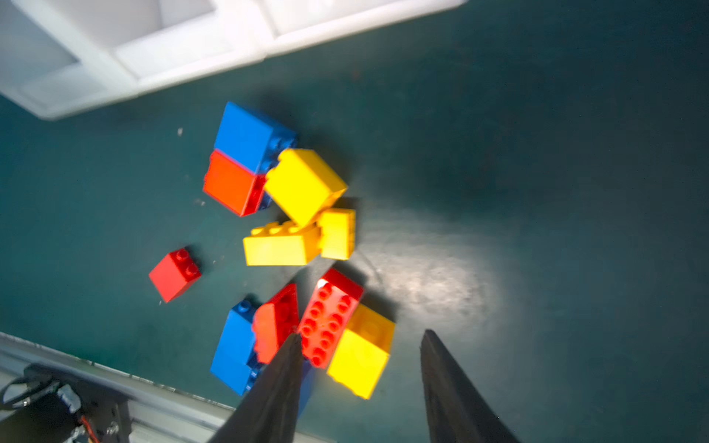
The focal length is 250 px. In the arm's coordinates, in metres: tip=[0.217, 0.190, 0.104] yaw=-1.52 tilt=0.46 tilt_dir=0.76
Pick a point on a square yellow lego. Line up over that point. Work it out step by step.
Square yellow lego: at (304, 185)
Spot straight below the gripper: (391, 264)
Offset right in the image: about -0.052 m
Offset up in the image: about 0.055 m
Image right, in the arm's axes = (cos(yaw), sin(yaw)) = (cos(-1.52), sin(-1.52)) = (0.051, -0.999)
Image up, in the arm's axes = (-sin(yaw), cos(yaw)) = (0.999, 0.051)
Move = offset right * image right + offset up * image up = -0.052 * (0.051, -0.999) + 0.055 * (0.999, 0.051) = (0.052, 0.055) m
Goal = tip + move = (0.217, 0.190) + (0.052, 0.055) = (0.269, 0.245) m
Distance to move = sqrt(0.052^2 + 0.055^2) = 0.076 m
Lined up already (within 0.02 m)? 0.076 >= 0.02, so no
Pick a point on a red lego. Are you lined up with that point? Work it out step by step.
Red lego: at (175, 272)
Spot straight below the gripper: (391, 264)
Offset right in the image: about -0.194 m
Offset up in the image: about -0.022 m
Image right, in the arm's axes = (cos(yaw), sin(yaw)) = (cos(-1.52), sin(-1.52)) = (0.051, -0.999)
Image up, in the arm's axes = (-sin(yaw), cos(yaw)) = (0.999, 0.051)
Move = offset right * image right + offset up * image up = -0.194 * (0.051, -0.999) + (-0.022) * (0.999, 0.051) = (-0.032, 0.193) m
Goal = tip + move = (0.217, 0.190) + (-0.032, 0.193) = (0.185, 0.383) m
Distance to move = sqrt((-0.032)^2 + 0.193^2) = 0.196 m
Lined up (within 0.02 m)? 0.196 >= 0.02, so no
